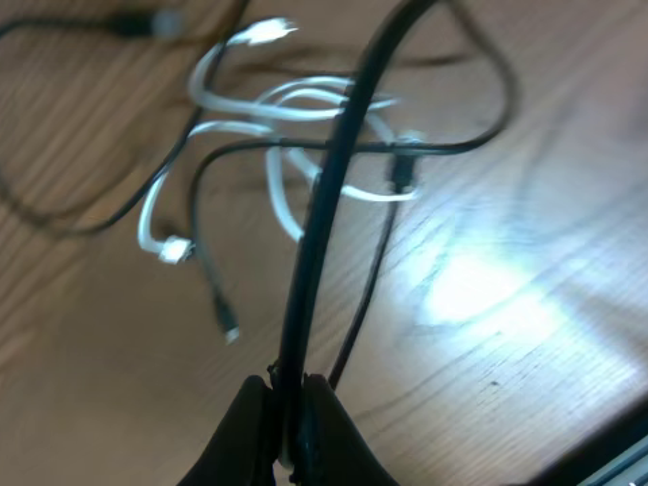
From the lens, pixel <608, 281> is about 31 cm away.
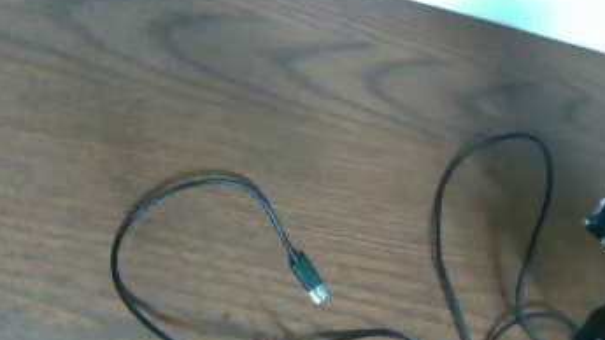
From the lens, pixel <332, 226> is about 50 cm away.
